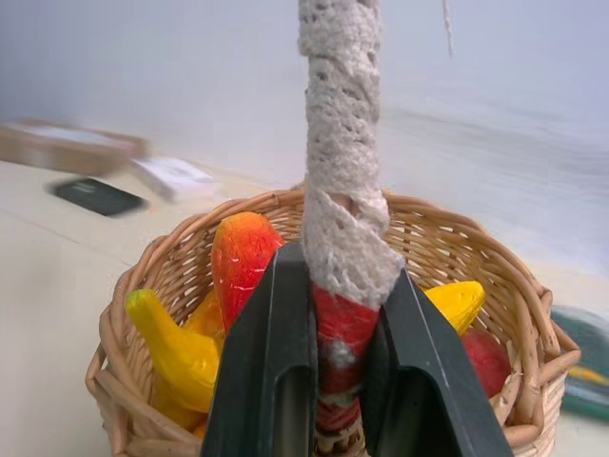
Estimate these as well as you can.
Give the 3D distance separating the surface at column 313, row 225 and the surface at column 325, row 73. 2.6 centimetres
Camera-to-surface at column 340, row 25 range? 6.2 centimetres
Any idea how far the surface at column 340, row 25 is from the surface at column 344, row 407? 6.8 centimetres
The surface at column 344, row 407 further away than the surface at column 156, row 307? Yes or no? no
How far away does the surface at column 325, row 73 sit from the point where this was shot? 6.3 centimetres
